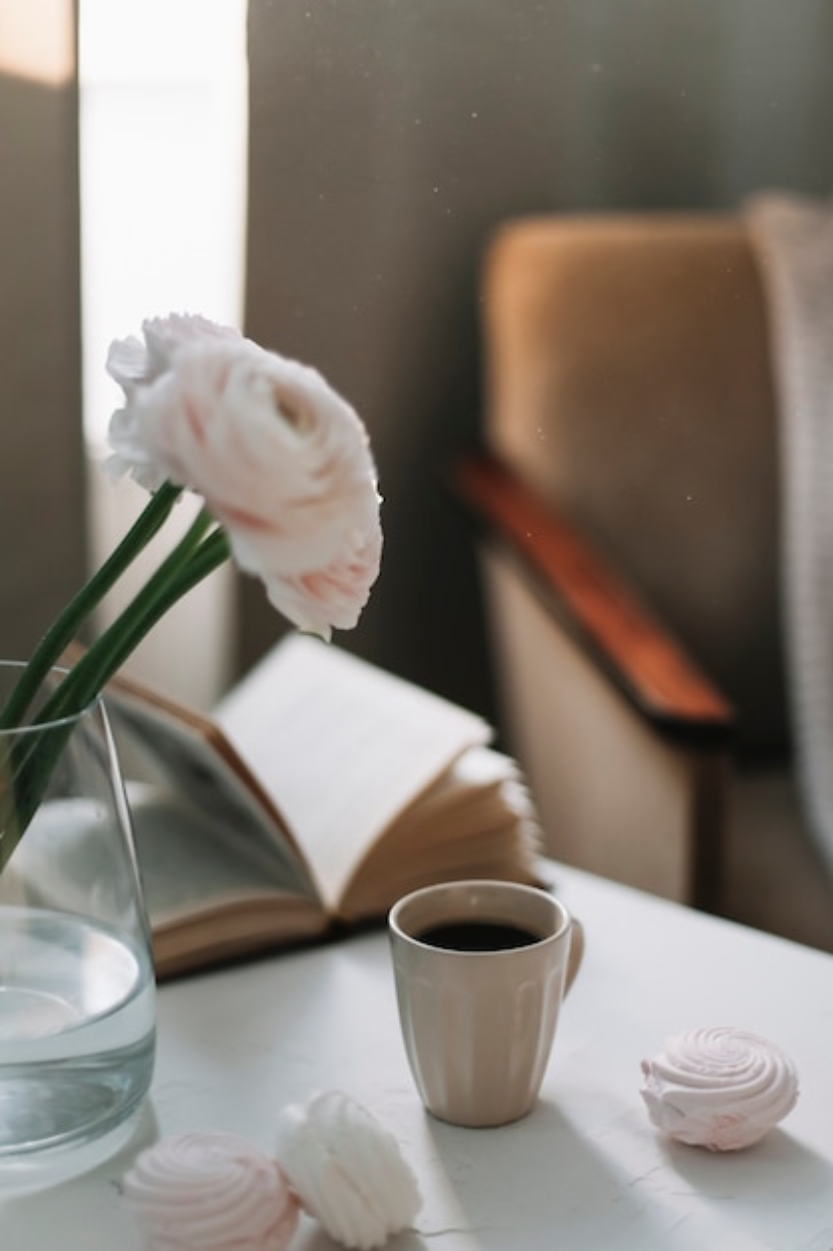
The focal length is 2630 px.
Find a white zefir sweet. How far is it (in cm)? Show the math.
Pixel: (210, 1196)
Endpoints: (124, 1182), (298, 1214)
Apparent size = √((298 − 124)² + (1214 − 1182)²) = 177 px
Real size ≈ 6.2 cm
Distance from the camera = focal length × real size ÷ apparent size = 2630 × 6.2 ÷ 177 = 92.1 cm
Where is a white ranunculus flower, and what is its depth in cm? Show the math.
Pixel: (262, 468)
Endpoints: (146, 332), (366, 596)
Apparent size = √((366 − 146)² + (596 − 332)²) = 344 px
Real size ≈ 11.2 cm
Distance from the camera = focal length × real size ÷ apparent size = 2630 × 11.2 ÷ 344 = 85.6 cm
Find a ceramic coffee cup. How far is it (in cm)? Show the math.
Pixel: (480, 994)
Endpoints: (474, 1124), (486, 882)
Apparent size = √((486 − 474)² + (1124 − 882)²) = 242 px
Real size ≈ 9.3 cm
Distance from the camera = focal length × real size ÷ apparent size = 2630 × 9.3 ÷ 242 = 101.1 cm
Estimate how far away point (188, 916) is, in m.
1.16
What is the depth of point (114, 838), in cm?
99.5
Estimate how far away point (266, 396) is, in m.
0.85
